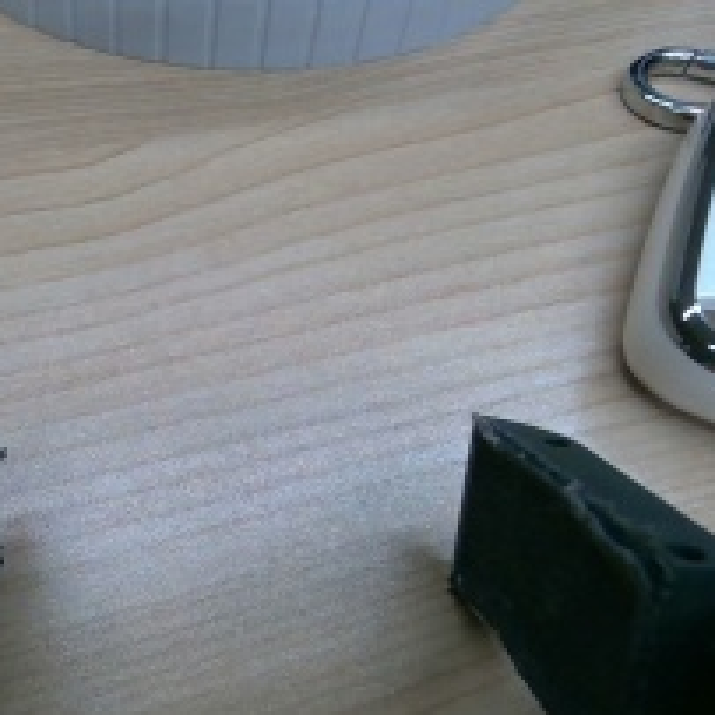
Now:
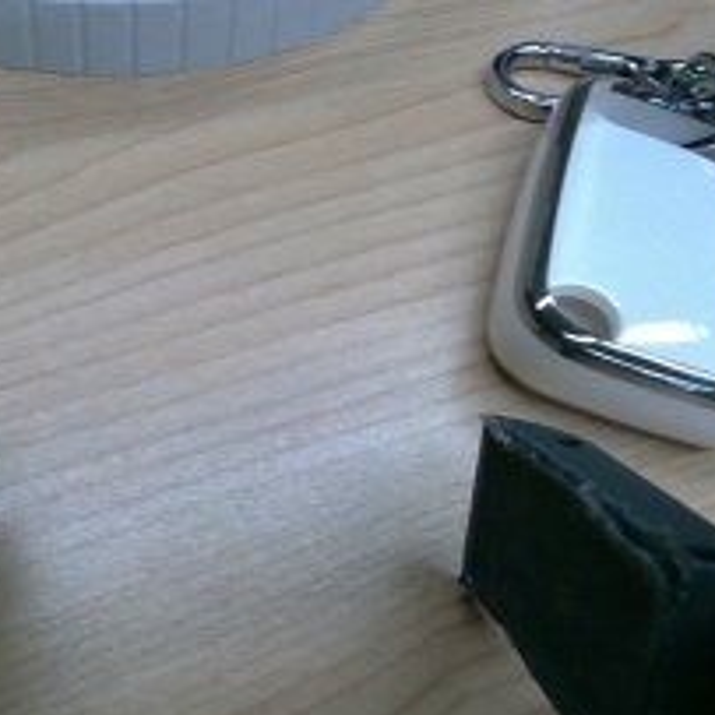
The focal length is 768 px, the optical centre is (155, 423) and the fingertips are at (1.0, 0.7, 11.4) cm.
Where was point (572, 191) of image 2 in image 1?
out of view
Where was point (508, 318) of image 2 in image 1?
[648, 328]
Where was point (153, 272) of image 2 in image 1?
[278, 266]
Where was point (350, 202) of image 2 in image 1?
[479, 205]
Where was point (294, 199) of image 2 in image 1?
[420, 199]
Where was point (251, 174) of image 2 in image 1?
[377, 173]
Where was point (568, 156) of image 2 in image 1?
out of view
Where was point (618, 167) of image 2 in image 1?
out of view
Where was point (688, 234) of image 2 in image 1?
out of view
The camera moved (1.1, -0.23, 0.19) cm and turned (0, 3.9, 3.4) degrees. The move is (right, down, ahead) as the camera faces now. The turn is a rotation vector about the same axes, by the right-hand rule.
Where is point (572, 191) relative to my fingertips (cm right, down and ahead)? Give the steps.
In image 1: out of view, so can't triangulate
Estimated depth: about 12.8 cm
Right of the camera = (x - centre x) * depth / focal length = (572 - 155) * 12.8 / 768 = 7.0 cm
Down from the camera = (y - centre y) * depth / focal length = (191 - 423) * 12.8 / 768 = -3.9 cm
Offset = (right, down, depth) - fingertips = (7.0, -3.9, 12.8) - (1.0, 0.7, 11.4) = (6.0, -4.6, 1.4) cm
Between the fingers? no
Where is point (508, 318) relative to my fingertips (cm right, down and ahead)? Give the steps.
In image 1: (648, 328)
Lens distortion: small
Without the rotation = (648, 328) rotated by (0, -3.9, -3.4) degrees = (571, 305)
Shift in x = 571 - 508 = 63 px
Pixels from centre = 571 - 155 = 416 px
Depth = (focal length * move right - pixels from centre * move ahead) / shift = (768 * 1.1 - 416 * 0.19) / 63 = (844.8 - 79.04) / 63 = 765.76 / 63 = 12.2 cm
Right of the camera = (x - centre x) * depth / focal length = (508 - 155) * 12.2 / 768 = 5.6 cm
Down from the camera = (y - centre y) * depth / focal length = (318 - 423) * 12.2 / 768 = -1.7 cm
Offset = (right, down, depth) - fingertips = (5.6, -1.7, 12.2) - (1.0, 0.7, 11.4) = (4.6, -2.4, 0.8) cm
Between the fingers? no
